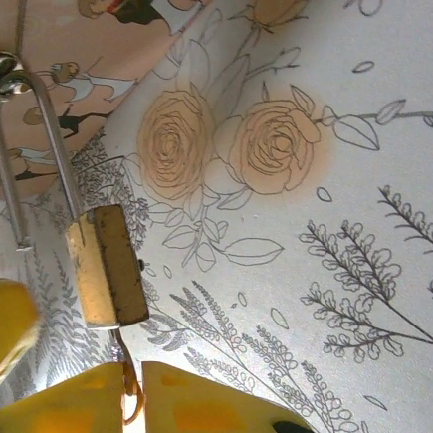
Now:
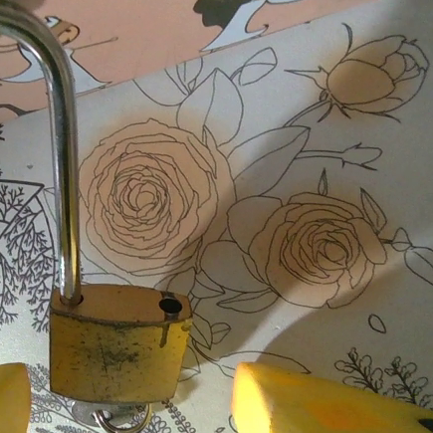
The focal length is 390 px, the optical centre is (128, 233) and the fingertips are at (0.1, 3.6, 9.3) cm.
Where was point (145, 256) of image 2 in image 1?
[175, 185]
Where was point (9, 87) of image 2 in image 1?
[78, 103]
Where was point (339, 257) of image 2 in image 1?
[286, 146]
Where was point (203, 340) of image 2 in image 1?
[214, 237]
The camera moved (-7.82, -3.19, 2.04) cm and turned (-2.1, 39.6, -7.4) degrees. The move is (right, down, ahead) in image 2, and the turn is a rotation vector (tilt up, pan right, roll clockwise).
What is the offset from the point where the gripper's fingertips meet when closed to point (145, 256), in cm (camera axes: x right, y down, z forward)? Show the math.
Same point in image 1: (175, 185)
Lens distortion: small
Without the rotation = (175, 185) rotated by (2.1, -39.6, 7.4) degrees = (-113, 148)
Disparity in x = -113 - 145 = -258 px
Pixels from centre = -113 - 128 = -241 px
Depth = (focal length * move right - pixels from centre * move ahead) / disparity = (390 * (-7.82) - (-241) * 2.04) / (-258) = (-3049.8 - (-491.64)) / (-258) = -2558.16 / (-258) = 9.9 cm
Right of the camera = (x - centre x) * depth / focal length = (145 - 128) * 9.9 / 390 = 0.4 cm
Down from the camera = (y - centre y) * depth / focal length = (256 - 233) * 9.9 / 390 = 0.6 cm
Offset = (right, down, depth) - fingertips = (0.4, 0.6, 9.9) - (0.1, 3.6, 9.3) = (0.3, -3.0, 0.6) cm
Between the fingers? no
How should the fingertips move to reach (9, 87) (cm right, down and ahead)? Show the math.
Same point in image 1: (78, 103)
Lens distortion: small
Without the rotation = (78, 103) rotated by (2.1, -39.6, 7.4) degrees = (-260, -4)
Disparity in x = -260 - 9 = -269 px
Pixels from centre = -260 - 128 = -388 px
Depth = (focal length * move right - pixels from centre * move ahead) / disparity = (390 * (-7.82) - (-388) * 2.04) / (-269) = (-3049.8 - (-791.52)) / (-269) = -2258.28 / (-269) = 8.4 cm
Right of the camera = (x - centre x) * depth / focal length = (9 - 128) * 8.4 / 390 = -2.6 cm
Down from the camera = (y - centre y) * depth / focal length = (87 - 233) * 8.4 / 390 = -3.1 cm
Offset = (right, down, depth) - fingertips = (-2.6, -3.1, 8.4) - (0.1, 3.6, 9.3) = (-2.7, -6.7, -0.9) cm
Between the fingers? no
